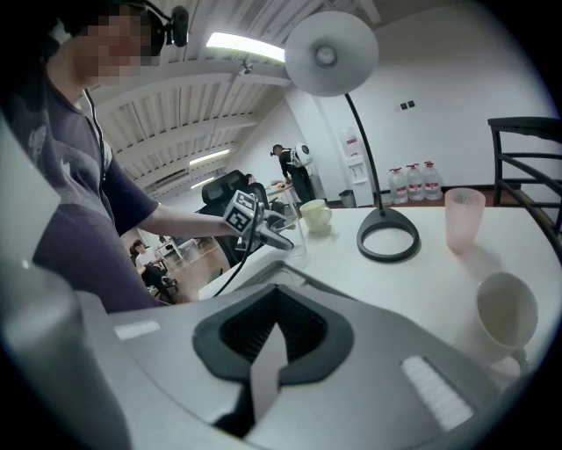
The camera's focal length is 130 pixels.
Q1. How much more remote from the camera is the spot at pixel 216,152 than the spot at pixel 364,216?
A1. Estimated 3.05 m.

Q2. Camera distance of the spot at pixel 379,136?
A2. I'd say 1.55 m.

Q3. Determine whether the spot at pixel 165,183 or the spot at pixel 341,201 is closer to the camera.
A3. I'd say the spot at pixel 341,201.

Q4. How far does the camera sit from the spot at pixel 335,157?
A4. 2.17 m from the camera.

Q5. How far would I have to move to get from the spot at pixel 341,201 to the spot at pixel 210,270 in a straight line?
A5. That's roughly 2.86 m.

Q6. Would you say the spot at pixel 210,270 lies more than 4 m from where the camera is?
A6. no

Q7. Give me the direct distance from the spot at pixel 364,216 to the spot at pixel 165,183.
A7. Roughly 5.29 m in a straight line.

